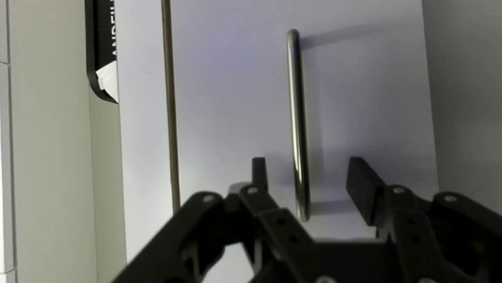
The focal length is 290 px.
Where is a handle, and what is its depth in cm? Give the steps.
Location: (300, 160)
Edge pixels: (292, 29), (304, 221)
Apparent span = √((304 − 292)² + (221 − 29)²) = 192 px
Physical span ≈ 10.8 cm
Depth = focal length × physical span ÷ apparent span = 290 × 10.8 ÷ 192 = 16.3 cm
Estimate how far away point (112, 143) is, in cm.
88.8
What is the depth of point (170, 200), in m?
0.188
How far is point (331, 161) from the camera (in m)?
0.161
